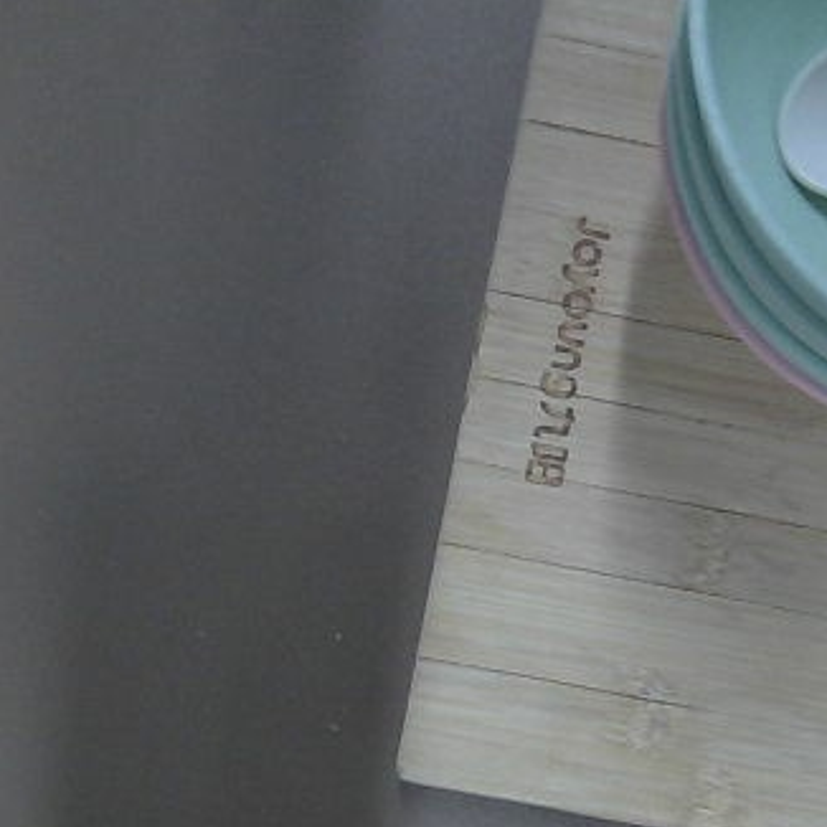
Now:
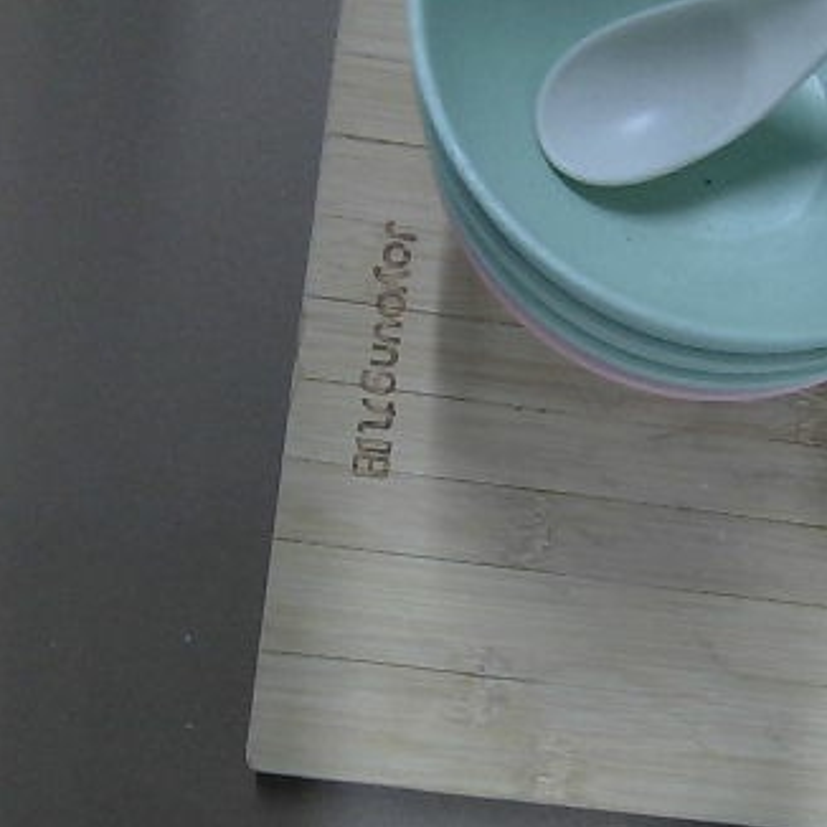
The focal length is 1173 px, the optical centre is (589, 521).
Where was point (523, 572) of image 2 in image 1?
[696, 594]
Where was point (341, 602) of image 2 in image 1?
[504, 613]
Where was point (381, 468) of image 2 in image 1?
[555, 475]
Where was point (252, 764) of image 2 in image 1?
[401, 774]
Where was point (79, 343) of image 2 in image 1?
[246, 323]
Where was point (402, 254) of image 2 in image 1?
[593, 253]
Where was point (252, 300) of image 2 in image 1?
[428, 289]
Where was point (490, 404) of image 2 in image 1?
[674, 416]
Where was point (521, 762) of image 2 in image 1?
[679, 792]
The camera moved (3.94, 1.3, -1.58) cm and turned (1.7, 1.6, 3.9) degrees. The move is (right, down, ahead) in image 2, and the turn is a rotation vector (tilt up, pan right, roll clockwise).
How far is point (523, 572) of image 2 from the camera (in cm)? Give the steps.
Same point in image 1: (696, 594)
Lens distortion: small
Without the rotation = (696, 594) rotated by (-1.7, -1.6, -3.9) degrees = (669, 622)
Parallax in x = 669 − 523 = 146 px
Pixels from centre = 669 − 589 = 80 px
Depth = (focal length × move right − pixels from centre × move ahead) ÷ parallax = (1173 × 3.94 − 80 × (-1.58)) ÷ 146 = (4621.62 − (-126.4)) ÷ 146 = 4748.02 ÷ 146 = 32.5 cm
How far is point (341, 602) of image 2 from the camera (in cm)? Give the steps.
Same point in image 1: (504, 613)
Lens distortion: small
Without the rotation = (504, 613) rotated by (-1.7, -1.6, -3.9) degrees = (478, 655)
Parallax in x = 478 − 341 = 137 px
Pixels from centre = 478 − 589 = -111 px
Depth = (focal length × move right − pixels from centre × move ahead) ÷ parallax = (1173 × 3.94 − (-111) × (-1.58)) ÷ 137 = (4621.62 − 175.38) ÷ 137 = 4446.24 ÷ 137 = 32.5 cm
